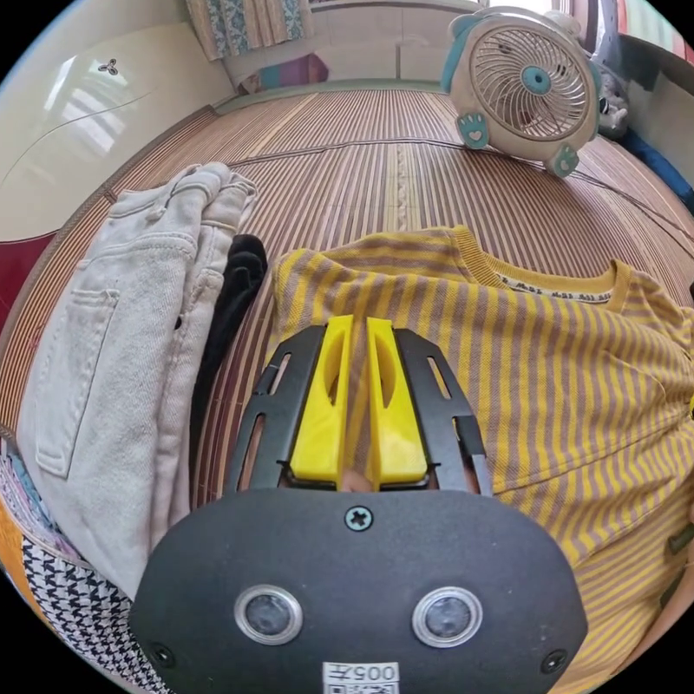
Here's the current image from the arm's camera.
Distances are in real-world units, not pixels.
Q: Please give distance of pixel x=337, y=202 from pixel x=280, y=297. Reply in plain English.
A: In the real scene, pixel x=337, y=202 and pixel x=280, y=297 are separated by 16 centimetres, point to point.
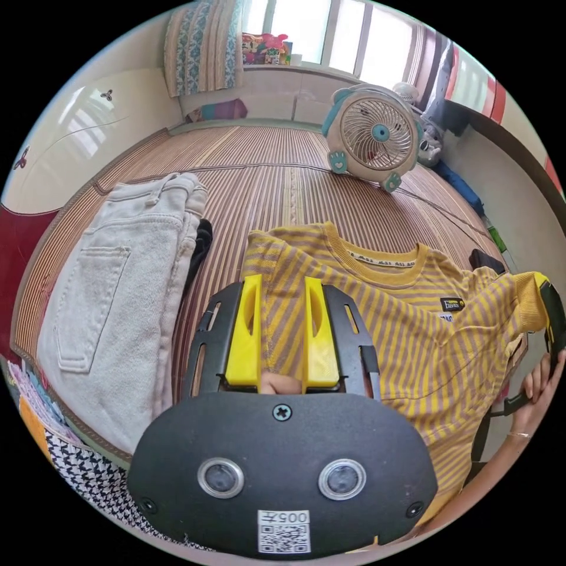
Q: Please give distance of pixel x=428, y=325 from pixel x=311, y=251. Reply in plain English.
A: In the real scene, pixel x=428, y=325 and pixel x=311, y=251 are separated by 23 centimetres, point to point.
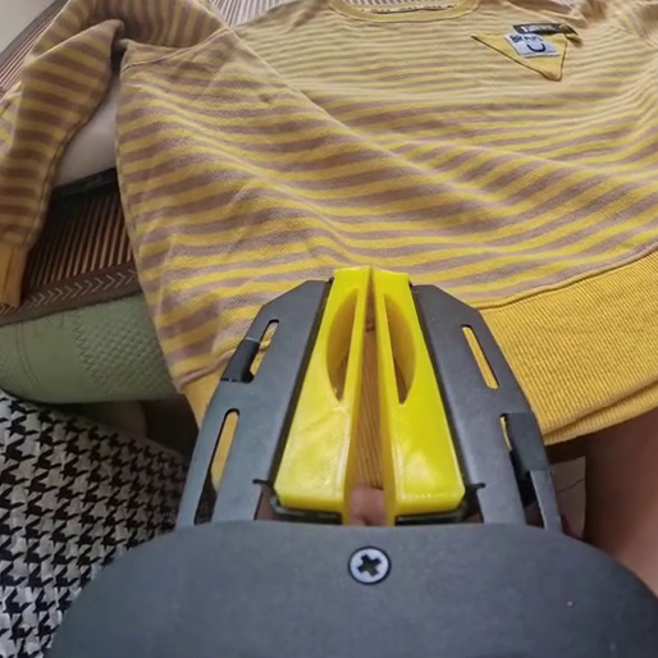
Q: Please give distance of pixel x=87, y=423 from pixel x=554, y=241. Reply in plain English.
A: In the real scene, pixel x=87, y=423 and pixel x=554, y=241 are separated by 50 centimetres, point to point.
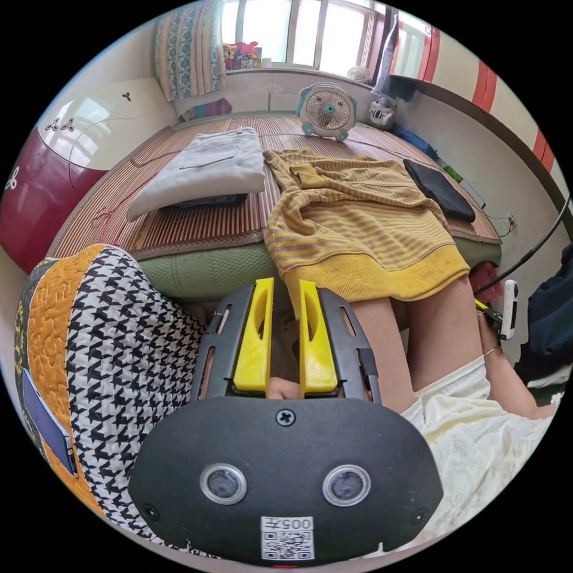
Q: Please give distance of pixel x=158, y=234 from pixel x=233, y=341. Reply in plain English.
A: In the real scene, pixel x=158, y=234 and pixel x=233, y=341 are separated by 37 centimetres, point to point.
